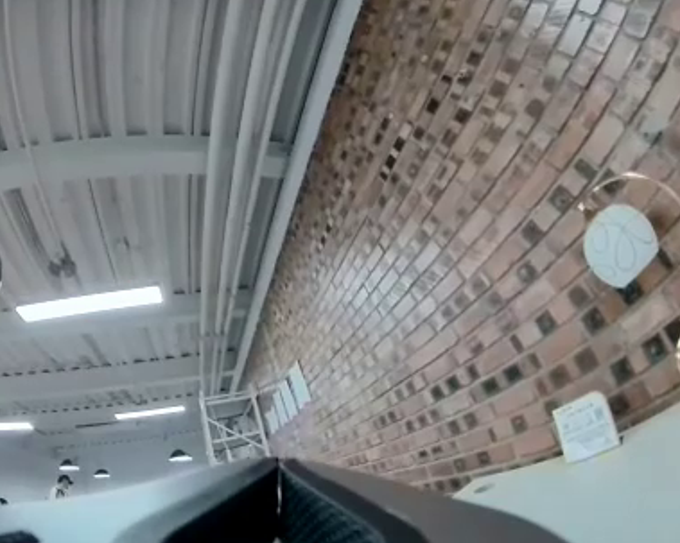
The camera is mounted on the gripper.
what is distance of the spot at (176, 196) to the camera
Roughly 1.912 metres from the viewpoint.
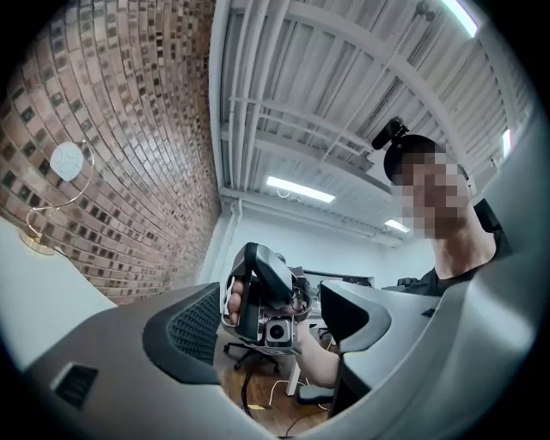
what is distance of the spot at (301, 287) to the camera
Roughly 0.189 metres from the viewpoint.
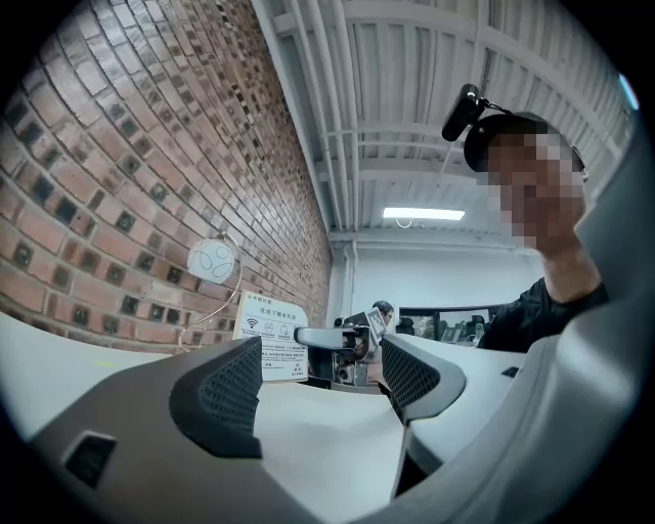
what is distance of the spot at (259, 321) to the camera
Roughly 0.188 metres from the viewpoint.
